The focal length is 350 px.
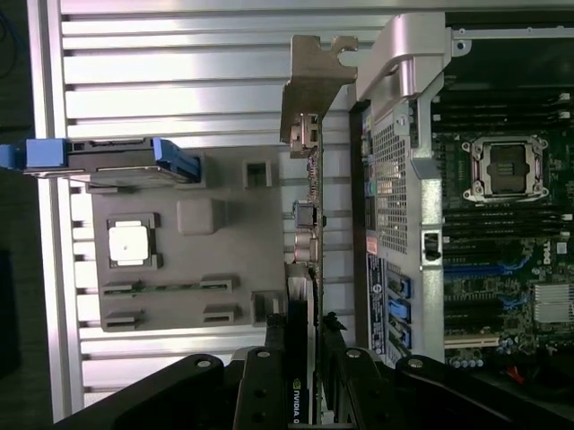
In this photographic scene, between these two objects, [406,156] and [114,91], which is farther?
[114,91]

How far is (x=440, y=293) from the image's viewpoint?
257 millimetres

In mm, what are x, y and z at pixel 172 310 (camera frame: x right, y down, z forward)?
(-133, 107, 411)

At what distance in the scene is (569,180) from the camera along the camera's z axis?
16.15 inches

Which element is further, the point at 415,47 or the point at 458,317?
the point at 458,317

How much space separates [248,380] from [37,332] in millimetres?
1538

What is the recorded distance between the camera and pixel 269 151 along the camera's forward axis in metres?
0.41

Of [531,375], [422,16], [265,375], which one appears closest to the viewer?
[265,375]

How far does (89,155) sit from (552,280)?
500mm

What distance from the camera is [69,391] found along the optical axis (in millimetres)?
422

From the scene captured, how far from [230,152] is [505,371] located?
39.6 centimetres

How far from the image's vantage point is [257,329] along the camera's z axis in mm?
423

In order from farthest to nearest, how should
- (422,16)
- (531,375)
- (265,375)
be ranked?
(531,375)
(422,16)
(265,375)

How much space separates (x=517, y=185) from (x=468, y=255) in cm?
9.9

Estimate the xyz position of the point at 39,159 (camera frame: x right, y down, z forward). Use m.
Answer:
(-0.176, -0.043, 0.249)

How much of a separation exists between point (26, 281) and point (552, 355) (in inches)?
60.34

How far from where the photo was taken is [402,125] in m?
0.27

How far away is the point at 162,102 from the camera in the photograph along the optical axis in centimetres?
41.5

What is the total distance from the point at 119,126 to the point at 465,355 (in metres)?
0.49

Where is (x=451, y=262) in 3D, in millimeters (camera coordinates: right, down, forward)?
(192, 50, 408)

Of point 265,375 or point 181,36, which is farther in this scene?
point 181,36

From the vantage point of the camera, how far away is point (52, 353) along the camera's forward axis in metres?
0.42

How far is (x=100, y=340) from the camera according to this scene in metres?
0.42
